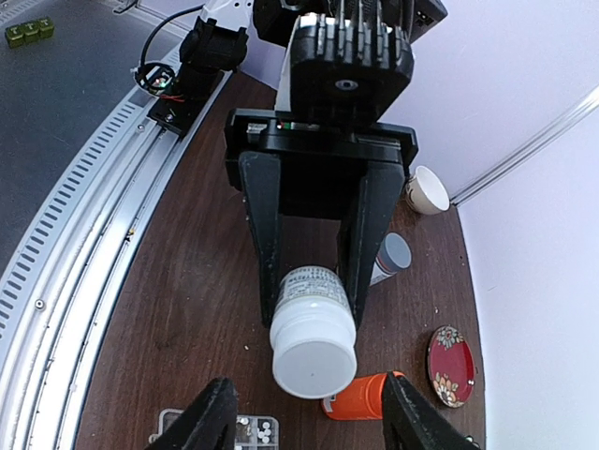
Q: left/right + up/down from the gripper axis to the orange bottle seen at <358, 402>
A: Right 0.057 meters, down 0.212 meters
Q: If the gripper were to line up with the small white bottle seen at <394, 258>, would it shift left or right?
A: Right
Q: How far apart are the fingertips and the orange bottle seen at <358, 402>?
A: 0.259 meters
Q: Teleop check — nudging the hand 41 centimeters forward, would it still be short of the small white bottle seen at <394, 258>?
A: No
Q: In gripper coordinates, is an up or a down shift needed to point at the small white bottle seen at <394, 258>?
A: Down
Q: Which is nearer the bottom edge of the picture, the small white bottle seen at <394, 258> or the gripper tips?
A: The gripper tips
